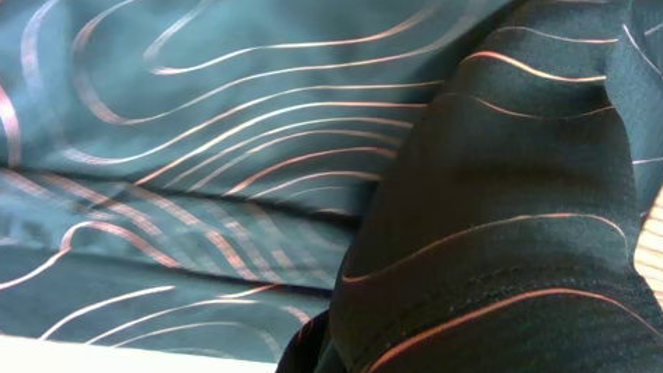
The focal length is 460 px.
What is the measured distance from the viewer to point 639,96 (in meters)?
0.148

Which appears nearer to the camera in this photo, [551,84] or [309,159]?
[551,84]

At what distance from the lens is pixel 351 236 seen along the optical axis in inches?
7.33

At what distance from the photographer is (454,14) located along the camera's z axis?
153mm

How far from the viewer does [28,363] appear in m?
0.225

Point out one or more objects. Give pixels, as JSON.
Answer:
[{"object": "jersey", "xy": [517, 222]}]

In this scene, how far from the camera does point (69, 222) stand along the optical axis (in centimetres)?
19.5

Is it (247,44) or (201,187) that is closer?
(247,44)

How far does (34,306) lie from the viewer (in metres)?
0.212

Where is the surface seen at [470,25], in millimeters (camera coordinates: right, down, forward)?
(48, -56, 154)

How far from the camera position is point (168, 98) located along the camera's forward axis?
173 mm

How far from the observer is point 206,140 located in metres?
0.177

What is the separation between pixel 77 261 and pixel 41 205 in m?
0.027

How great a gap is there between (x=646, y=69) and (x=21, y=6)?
215mm

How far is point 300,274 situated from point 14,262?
122 mm

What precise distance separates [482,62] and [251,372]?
0.170 m

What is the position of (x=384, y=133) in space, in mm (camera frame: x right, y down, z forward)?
(20, -20, 170)
